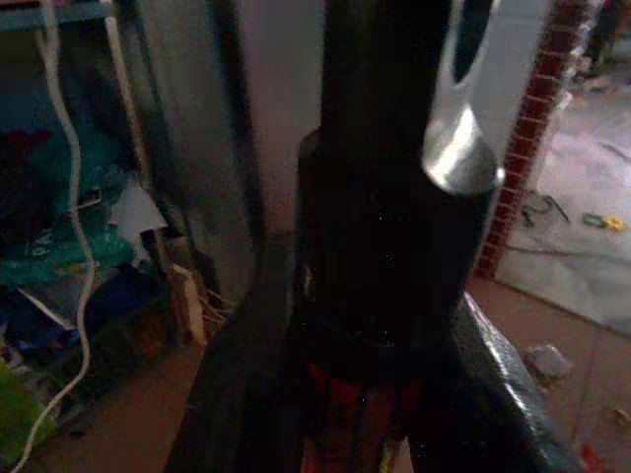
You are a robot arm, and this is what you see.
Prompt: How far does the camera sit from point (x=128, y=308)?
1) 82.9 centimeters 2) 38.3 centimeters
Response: 1

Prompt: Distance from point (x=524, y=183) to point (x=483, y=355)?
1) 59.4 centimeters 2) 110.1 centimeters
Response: 2

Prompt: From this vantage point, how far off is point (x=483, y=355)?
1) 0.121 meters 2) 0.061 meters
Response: 2

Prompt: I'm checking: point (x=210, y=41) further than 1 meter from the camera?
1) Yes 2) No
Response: 2

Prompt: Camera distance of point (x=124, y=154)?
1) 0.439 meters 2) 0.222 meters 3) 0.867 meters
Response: 3

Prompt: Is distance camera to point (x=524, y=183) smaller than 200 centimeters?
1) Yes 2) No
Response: 1

